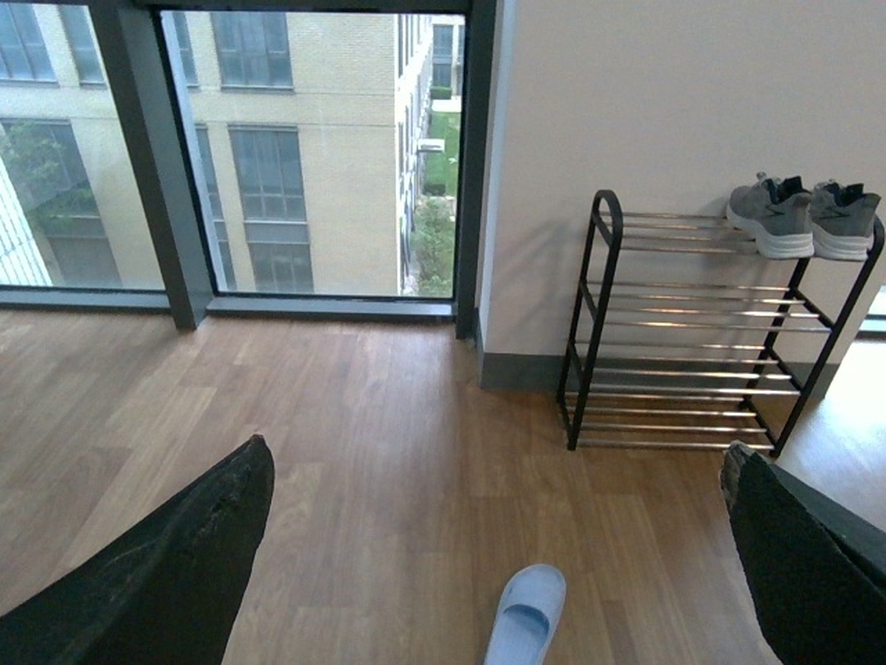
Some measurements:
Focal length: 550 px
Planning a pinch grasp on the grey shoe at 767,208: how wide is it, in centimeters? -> 12.9 cm, roughly.
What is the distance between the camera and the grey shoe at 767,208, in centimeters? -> Looks like 88.1 cm.
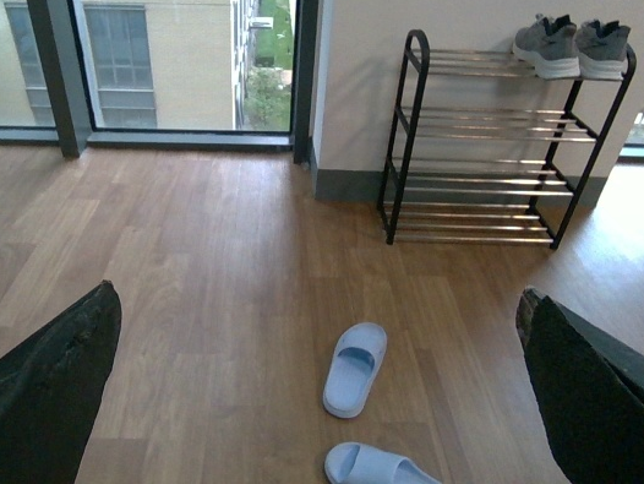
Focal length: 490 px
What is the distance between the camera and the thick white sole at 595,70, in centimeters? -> Looks like 100.6 cm.
